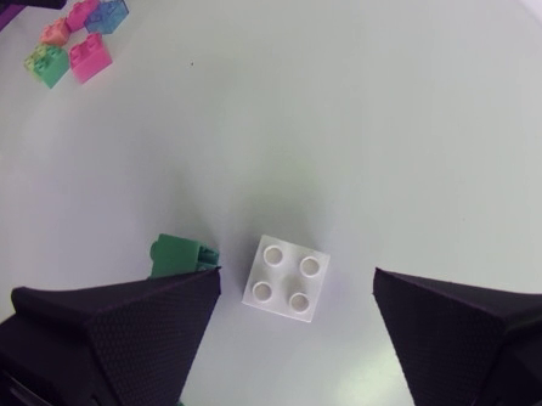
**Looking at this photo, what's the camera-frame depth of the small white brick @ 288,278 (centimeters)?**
11.5

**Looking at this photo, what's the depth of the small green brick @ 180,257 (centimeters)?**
10.1

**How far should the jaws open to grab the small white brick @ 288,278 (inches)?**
1.3

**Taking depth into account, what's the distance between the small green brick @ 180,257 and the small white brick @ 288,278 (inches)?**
1.8

